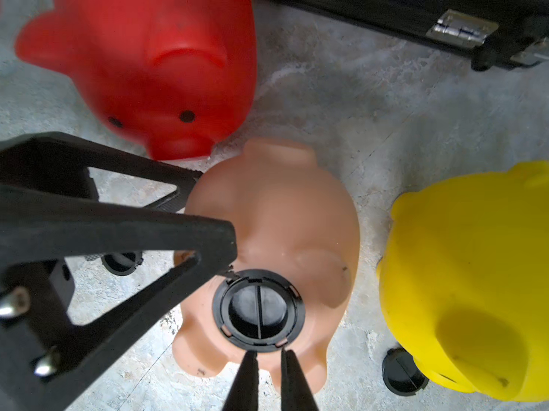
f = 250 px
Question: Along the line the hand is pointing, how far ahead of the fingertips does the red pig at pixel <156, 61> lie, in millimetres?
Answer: 60 mm.

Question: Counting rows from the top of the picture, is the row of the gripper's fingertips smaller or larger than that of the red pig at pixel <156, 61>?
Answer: Larger.

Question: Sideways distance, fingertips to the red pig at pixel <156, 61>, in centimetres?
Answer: Left by 4.6 cm.

